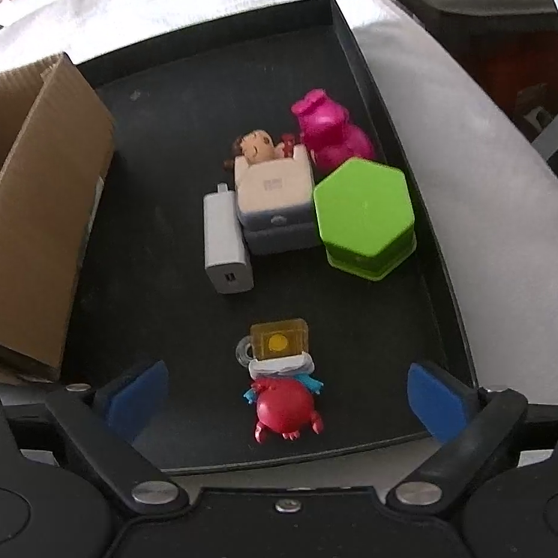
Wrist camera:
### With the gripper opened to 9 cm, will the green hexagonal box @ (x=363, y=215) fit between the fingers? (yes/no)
yes

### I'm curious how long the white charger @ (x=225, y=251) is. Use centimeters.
5.0 cm

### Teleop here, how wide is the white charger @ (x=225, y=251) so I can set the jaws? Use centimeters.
1.8 cm

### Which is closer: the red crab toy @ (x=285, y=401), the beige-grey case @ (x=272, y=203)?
the red crab toy

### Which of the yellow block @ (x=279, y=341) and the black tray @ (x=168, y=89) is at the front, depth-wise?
the yellow block

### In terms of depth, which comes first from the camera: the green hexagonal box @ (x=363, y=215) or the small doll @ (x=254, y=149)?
the green hexagonal box

